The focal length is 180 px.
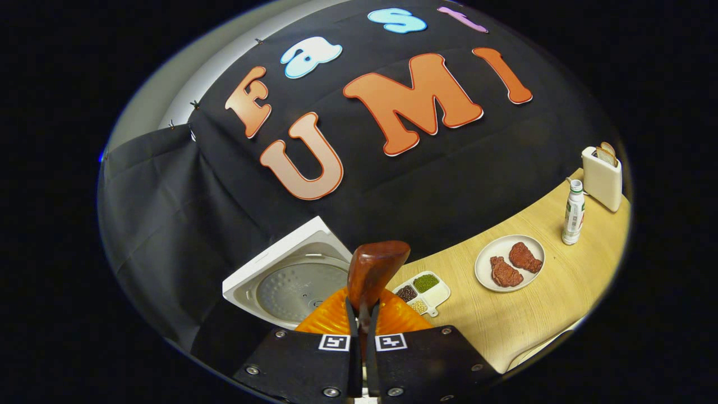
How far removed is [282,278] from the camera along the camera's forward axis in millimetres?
221

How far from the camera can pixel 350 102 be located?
0.48 m

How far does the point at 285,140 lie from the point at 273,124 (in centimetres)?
9.4

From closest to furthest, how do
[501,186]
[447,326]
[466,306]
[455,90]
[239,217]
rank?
[447,326], [466,306], [455,90], [501,186], [239,217]

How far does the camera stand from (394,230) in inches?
26.61

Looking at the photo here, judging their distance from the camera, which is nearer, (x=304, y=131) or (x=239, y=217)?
(x=304, y=131)

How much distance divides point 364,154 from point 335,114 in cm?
18.2

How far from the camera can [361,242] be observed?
0.74m

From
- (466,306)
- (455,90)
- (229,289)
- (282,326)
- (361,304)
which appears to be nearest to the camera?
(361,304)

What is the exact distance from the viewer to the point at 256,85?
0.48 meters

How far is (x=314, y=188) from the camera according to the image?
2.167 ft

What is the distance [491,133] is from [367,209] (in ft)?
1.79

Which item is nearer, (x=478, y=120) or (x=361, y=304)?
(x=361, y=304)

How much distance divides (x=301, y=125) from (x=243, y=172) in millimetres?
392

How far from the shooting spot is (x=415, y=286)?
491mm

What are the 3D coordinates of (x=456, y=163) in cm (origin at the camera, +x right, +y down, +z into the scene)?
(31.5, -15.6, 50.9)

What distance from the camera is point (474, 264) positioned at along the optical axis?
43.4cm

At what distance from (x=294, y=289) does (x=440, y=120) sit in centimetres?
60.8

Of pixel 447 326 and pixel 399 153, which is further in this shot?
pixel 399 153

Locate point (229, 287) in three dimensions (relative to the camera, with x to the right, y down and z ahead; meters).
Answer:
(-0.202, 0.143, 0.192)

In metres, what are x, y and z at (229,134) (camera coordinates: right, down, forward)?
(-0.618, -0.379, 0.609)

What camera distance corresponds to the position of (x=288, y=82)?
467 mm

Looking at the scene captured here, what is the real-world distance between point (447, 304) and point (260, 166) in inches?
34.45
